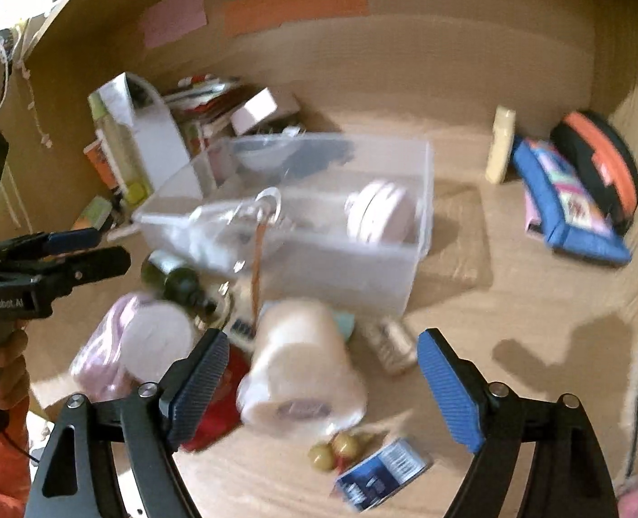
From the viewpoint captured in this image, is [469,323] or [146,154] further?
[146,154]

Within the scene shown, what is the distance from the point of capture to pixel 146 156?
1.164ft

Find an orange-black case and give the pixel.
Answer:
[597, 159]

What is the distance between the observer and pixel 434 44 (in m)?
0.247

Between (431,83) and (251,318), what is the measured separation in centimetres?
34.6

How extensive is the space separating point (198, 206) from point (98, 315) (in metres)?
0.179

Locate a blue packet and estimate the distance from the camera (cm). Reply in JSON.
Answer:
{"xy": [380, 475], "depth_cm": 12.0}

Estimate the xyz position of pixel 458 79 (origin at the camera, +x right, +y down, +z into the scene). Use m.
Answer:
(0.177, -0.229, 0.269)

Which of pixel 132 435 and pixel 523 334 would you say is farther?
pixel 523 334

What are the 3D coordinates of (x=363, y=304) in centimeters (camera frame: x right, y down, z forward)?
(3.4, 3.5, 21.0)

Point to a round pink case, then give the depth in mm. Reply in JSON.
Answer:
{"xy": [378, 215], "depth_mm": 194}

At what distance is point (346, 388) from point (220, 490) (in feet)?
0.388

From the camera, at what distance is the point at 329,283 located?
20.3 centimetres

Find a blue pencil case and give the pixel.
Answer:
(570, 200)

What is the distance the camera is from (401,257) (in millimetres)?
153

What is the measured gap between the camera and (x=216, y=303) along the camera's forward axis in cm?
21.5

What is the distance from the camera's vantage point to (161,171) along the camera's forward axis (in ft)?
1.200

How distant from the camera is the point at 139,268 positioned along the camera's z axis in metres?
0.288

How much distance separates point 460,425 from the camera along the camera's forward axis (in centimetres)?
6.4

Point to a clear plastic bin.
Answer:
(416, 249)

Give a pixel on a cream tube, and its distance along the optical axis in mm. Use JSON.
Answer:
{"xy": [500, 145], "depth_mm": 267}

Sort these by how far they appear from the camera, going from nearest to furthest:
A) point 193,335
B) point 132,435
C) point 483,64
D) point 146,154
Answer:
point 132,435 < point 193,335 < point 483,64 < point 146,154

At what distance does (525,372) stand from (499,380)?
0.080 feet
